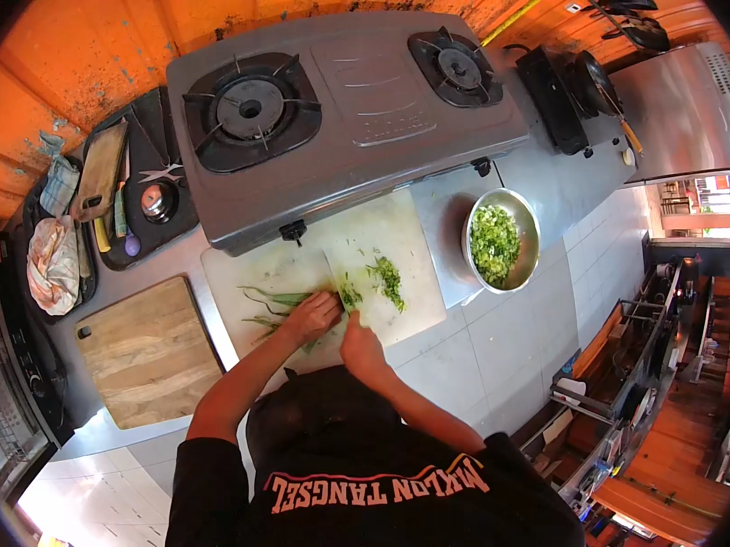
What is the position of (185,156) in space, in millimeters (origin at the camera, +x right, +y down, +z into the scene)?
(-280, -182, 344)

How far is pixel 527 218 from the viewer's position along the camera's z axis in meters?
0.66

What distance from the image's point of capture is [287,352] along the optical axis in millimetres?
489

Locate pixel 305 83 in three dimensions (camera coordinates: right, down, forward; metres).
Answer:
(-0.103, -0.326, 0.393)

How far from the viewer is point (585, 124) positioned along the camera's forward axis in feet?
2.17

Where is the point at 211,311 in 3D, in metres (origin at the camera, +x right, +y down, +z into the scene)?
(-0.317, 0.078, 0.516)

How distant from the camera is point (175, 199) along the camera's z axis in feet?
1.54

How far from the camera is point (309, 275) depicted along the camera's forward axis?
0.56m

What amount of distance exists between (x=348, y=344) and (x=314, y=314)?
84 millimetres

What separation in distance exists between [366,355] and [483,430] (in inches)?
78.92

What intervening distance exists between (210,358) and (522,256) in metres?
0.81

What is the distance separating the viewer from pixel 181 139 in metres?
0.34

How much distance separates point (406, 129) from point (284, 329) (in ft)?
1.39

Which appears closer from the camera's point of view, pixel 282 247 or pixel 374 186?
pixel 374 186

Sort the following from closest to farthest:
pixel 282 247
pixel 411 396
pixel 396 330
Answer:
pixel 411 396 < pixel 282 247 < pixel 396 330

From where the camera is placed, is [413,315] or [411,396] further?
[413,315]

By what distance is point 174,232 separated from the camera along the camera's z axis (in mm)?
487

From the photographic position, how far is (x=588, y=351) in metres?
2.11

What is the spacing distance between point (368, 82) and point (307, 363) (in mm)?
554

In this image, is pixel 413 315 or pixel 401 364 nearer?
pixel 413 315

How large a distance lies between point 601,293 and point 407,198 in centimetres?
279.6

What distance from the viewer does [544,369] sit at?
1.94 meters

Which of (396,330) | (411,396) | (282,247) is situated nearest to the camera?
(411,396)
